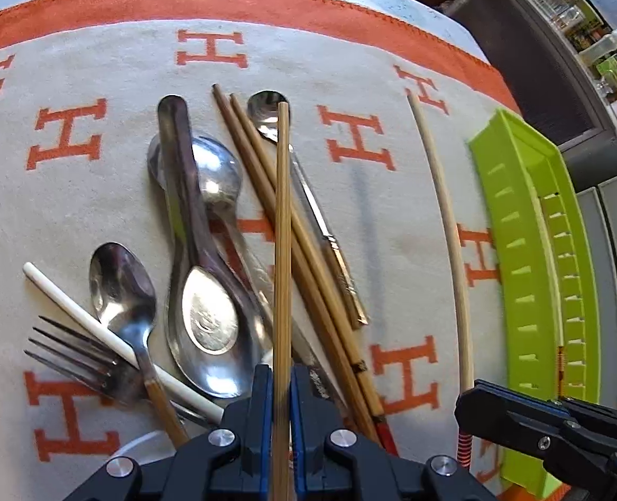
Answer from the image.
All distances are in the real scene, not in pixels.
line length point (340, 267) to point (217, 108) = 4 inches
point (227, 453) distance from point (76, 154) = 6 inches
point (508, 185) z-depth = 8 inches
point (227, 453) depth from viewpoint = 3 inches
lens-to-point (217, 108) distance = 7 inches
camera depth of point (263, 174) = 6 inches
